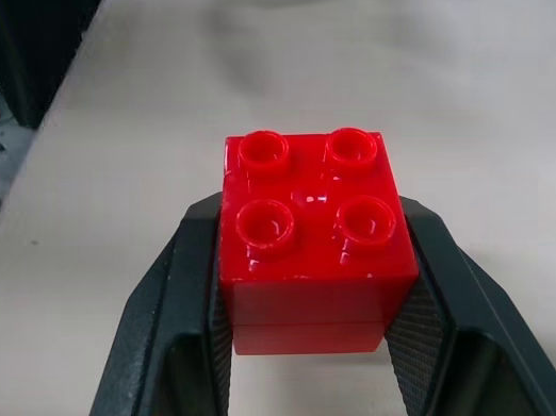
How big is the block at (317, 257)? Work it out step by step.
True size: about 3.5 cm
Endpoints: (317, 134), (317, 325)
Size in pixels = 325 - 134 = 191 px
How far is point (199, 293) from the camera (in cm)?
6.3
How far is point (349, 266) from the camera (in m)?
0.065
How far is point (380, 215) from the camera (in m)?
0.068
